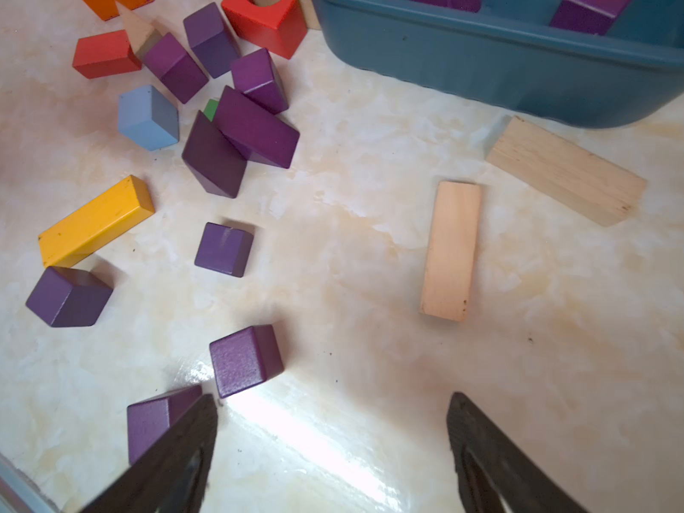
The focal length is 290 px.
**Question:** If the plain wood block @ (596, 187) stays put and the purple brick @ (211, 41) is nudged so they touch, which way is the purple brick @ (211, 41) nudged, left or right, as the camera sees it? Return JSON.
**Answer:** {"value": "right"}

**Question:** Someone who gets it right says the plain wood block @ (596, 187) is on which side of the gripper in the camera view, left or right? Return JSON.
**Answer:** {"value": "right"}

**Question:** If the purple cube @ (69, 296) gets towed away from the middle of the image, which side goes last, left or right? Return JSON.
**Answer:** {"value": "right"}

**Question:** Which way do you tap the purple cube @ (69, 296), left or right in this view, to close the gap between it and the purple brick @ (211, 41)? Return JSON.
**Answer:** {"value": "right"}

